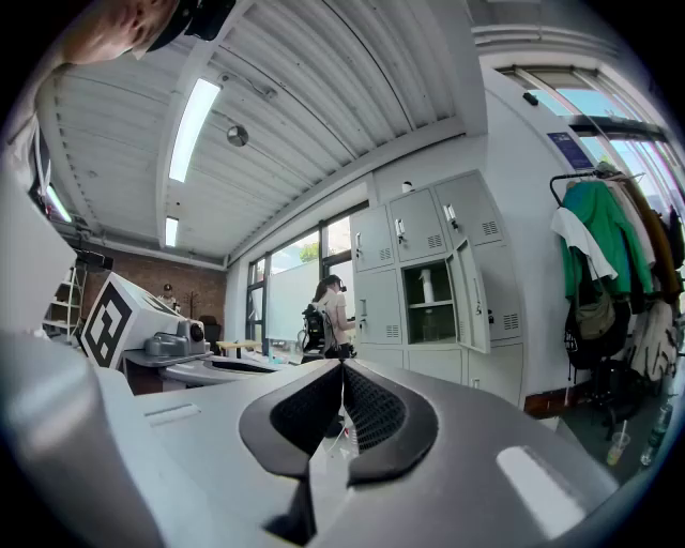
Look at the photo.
What's the range from the camera to the point at (213, 176)?
[1] 0.99 meters
[2] 2.39 meters
[3] 1.54 meters
Answer: 3
depth from camera for the point at (285, 228)
[1] 1.52 meters
[2] 4.42 meters
[3] 7.55 meters
[4] 2.59 meters
Answer: 4
which is nearer, the point at (476, 302) or the point at (291, 173)
[1] the point at (291, 173)
[2] the point at (476, 302)
Answer: 2
Find the depth of the point at (371, 242).
[1] 1.69 meters
[2] 1.01 meters
Answer: 2
From the viewpoint of this shot, is the point at (352, 202) under 1 meter away?
[1] No
[2] Yes
Answer: 1
the depth at the point at (285, 247)?
[1] 3.14 meters
[2] 6.32 meters
Answer: 1
